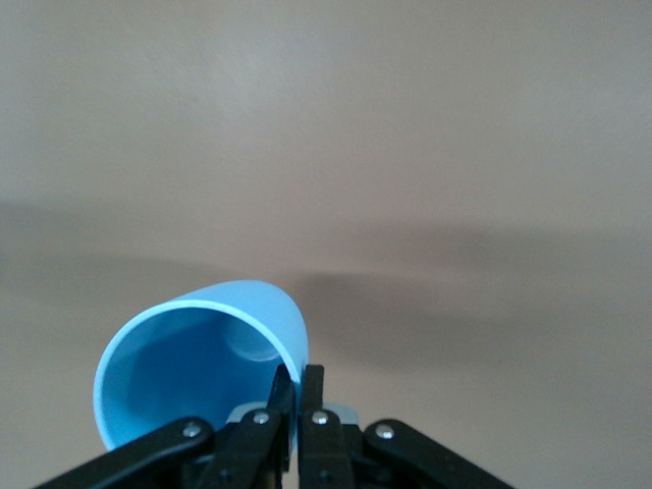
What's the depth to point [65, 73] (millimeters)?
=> 290mm
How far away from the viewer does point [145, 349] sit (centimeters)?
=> 17.1cm
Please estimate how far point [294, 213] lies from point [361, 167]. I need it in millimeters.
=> 61mm
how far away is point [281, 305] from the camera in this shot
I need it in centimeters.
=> 21.7cm
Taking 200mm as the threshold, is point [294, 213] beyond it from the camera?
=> yep
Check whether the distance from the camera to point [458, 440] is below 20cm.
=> nope
